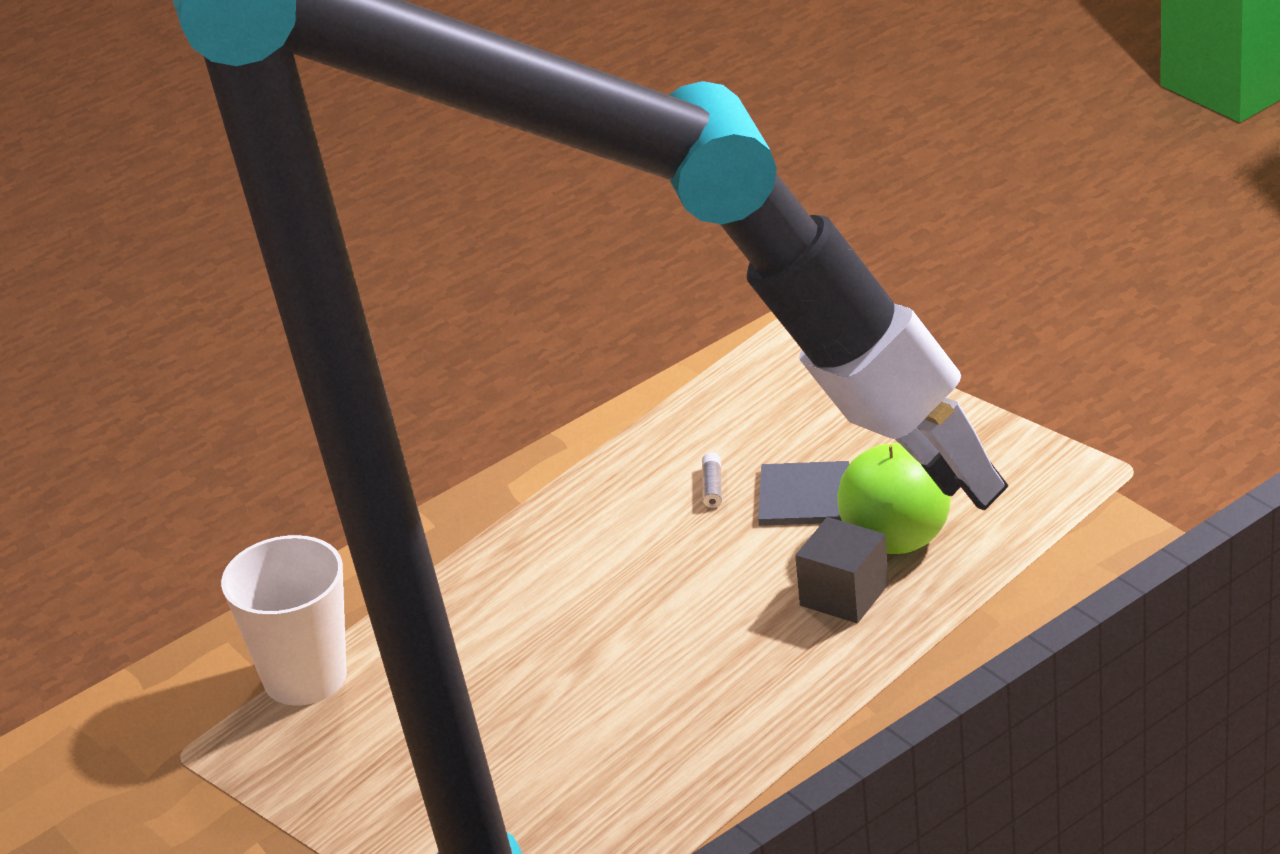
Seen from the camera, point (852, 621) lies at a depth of 2.11 m.
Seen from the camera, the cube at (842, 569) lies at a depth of 2.08 m.
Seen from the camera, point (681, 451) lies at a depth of 2.29 m.
